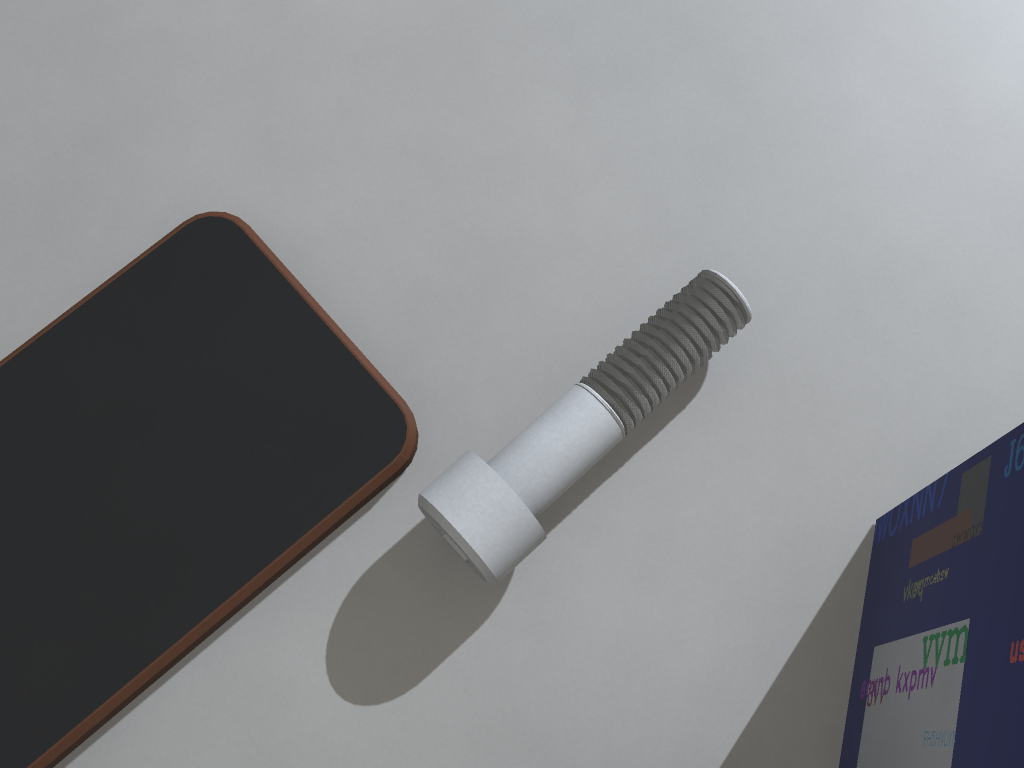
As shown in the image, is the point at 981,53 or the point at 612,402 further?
the point at 981,53

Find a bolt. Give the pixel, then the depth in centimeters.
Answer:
(577,430), 25.4 centimeters

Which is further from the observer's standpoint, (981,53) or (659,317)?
(981,53)

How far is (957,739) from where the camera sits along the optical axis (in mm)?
187

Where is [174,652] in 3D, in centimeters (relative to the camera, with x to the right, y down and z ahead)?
(-7.0, 5.6, 25.4)

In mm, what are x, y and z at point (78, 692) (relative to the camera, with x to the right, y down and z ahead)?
(-89, 63, 251)

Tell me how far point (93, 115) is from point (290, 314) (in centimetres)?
7.6

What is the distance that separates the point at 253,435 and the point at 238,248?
0.04m

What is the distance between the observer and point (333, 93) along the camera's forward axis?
300mm

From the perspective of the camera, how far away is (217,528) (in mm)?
261

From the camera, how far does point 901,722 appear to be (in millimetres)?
217

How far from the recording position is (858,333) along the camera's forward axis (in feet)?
0.92

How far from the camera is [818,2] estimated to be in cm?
30.6

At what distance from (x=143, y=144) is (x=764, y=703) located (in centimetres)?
19.3

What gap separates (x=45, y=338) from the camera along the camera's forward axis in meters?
0.27

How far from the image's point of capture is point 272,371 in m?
0.27

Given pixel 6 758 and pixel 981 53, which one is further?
pixel 981 53

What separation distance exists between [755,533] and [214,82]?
0.552ft
